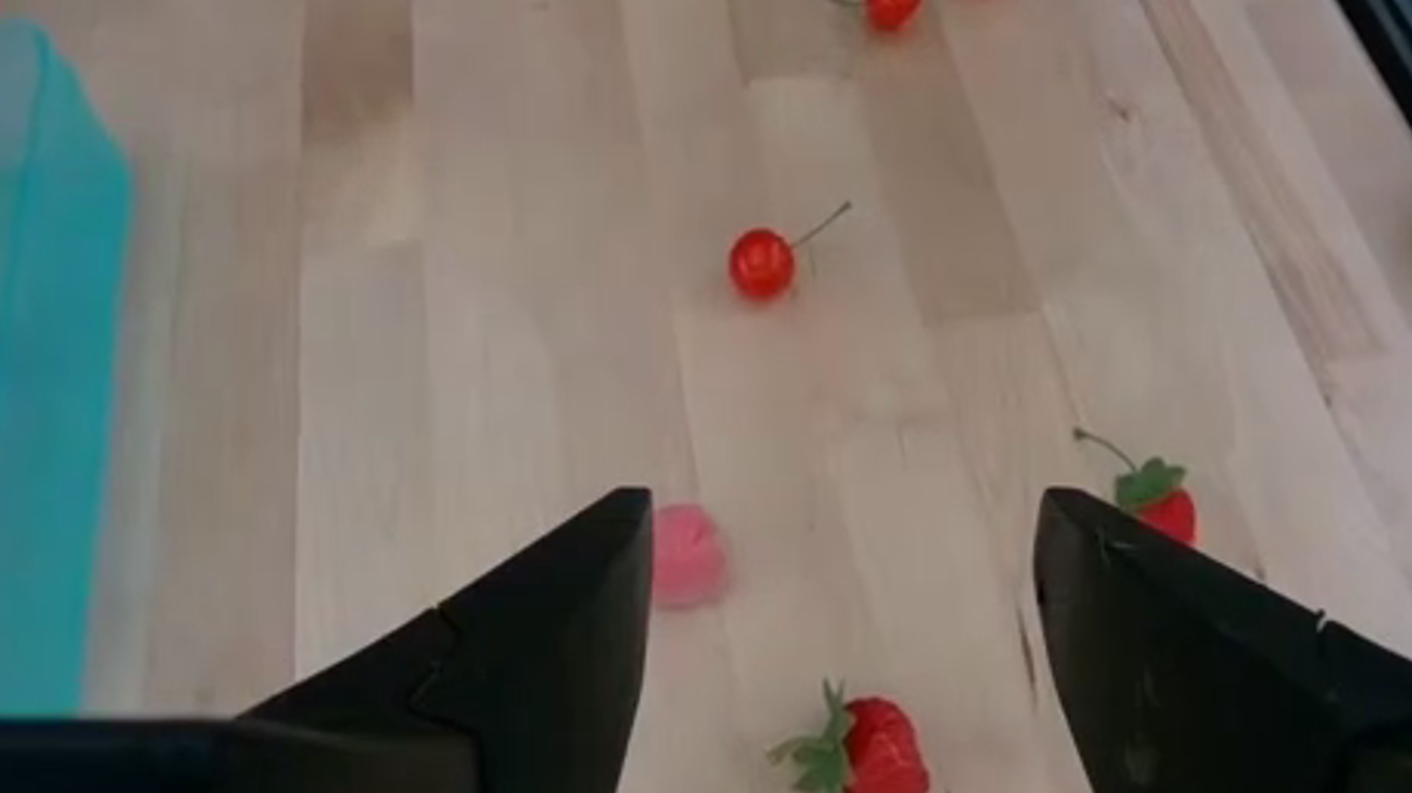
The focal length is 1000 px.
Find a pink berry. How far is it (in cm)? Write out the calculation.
Position in the image: (684, 530)
Edge pixels: (689, 505), (689, 603)
Size in pixels = 603 - 505 = 98 px
Actual size ~ 3.2 cm
Depth = focal length * actual size / size in pixels = 1000 * 3.2 / 98 = 32.7 cm
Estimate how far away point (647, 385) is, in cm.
37.1
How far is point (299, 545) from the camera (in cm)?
34.2
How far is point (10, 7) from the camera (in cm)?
44.6
